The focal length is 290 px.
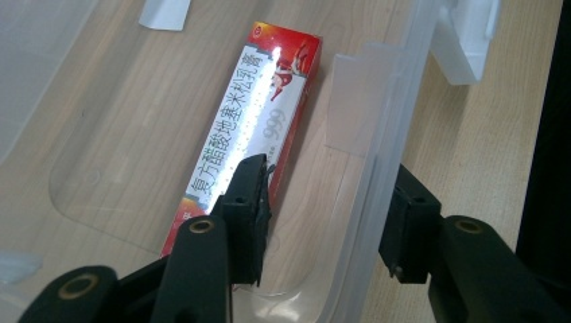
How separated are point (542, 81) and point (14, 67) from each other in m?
0.35

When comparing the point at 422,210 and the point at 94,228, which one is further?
the point at 94,228

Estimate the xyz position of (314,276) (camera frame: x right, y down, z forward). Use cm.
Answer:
(1.6, 6.1, 15.4)

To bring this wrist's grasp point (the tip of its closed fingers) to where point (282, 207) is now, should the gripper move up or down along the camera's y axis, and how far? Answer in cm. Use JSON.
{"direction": "down", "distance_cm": 2.0}

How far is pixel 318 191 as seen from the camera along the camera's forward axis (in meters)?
0.17

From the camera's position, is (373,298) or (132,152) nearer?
(373,298)

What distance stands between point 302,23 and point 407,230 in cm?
16.5

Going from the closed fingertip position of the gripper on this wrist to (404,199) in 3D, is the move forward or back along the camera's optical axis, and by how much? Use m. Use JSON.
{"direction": "back", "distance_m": 0.038}

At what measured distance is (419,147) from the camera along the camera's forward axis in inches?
6.63

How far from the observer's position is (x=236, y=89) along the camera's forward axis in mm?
155

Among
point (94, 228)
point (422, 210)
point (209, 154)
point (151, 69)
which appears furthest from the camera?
point (151, 69)

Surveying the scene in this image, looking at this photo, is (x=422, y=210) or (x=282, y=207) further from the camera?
(x=282, y=207)

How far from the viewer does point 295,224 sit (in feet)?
0.53

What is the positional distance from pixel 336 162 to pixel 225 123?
6.6 cm

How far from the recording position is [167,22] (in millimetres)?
202

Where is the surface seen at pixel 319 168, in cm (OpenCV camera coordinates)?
(2.1, 0.5, 16.9)

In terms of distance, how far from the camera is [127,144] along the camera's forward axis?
0.18 m

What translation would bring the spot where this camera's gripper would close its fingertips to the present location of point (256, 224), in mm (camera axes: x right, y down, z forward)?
(-18, 11, -32)

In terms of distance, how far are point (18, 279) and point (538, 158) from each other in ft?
1.02

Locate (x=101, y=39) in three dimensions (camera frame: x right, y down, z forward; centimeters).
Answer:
(-12.9, -8.6, 20.5)

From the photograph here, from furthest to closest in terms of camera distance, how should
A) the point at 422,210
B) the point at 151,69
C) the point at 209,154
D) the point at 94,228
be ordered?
1. the point at 151,69
2. the point at 94,228
3. the point at 209,154
4. the point at 422,210

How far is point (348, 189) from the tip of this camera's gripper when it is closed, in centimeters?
5.9

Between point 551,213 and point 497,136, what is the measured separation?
52 mm

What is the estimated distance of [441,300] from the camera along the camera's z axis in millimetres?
69

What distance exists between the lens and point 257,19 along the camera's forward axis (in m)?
0.20

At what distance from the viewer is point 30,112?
0.639 feet

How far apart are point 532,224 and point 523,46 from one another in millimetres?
109
